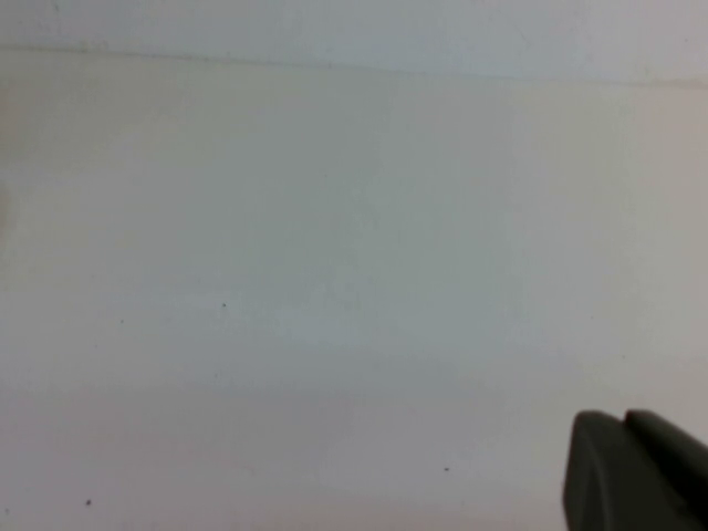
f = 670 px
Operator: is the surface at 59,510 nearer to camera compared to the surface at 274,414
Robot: yes
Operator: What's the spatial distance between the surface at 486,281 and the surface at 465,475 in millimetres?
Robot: 119 mm or so.
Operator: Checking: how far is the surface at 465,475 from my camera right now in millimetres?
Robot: Close to 268 mm.
